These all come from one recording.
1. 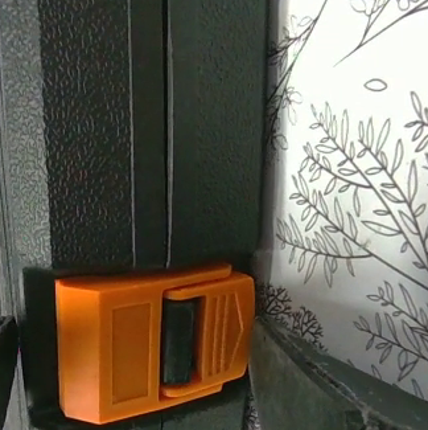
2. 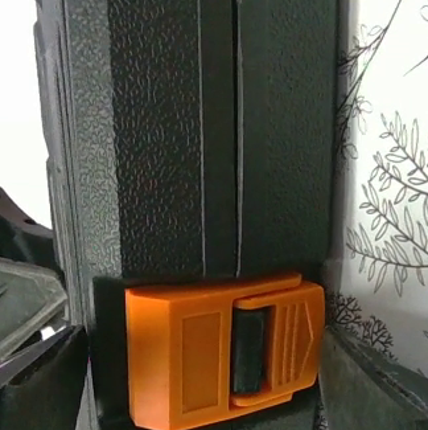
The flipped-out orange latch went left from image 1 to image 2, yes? no
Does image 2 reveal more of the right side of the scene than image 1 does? no
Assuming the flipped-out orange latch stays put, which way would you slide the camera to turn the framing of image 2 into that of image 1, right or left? right
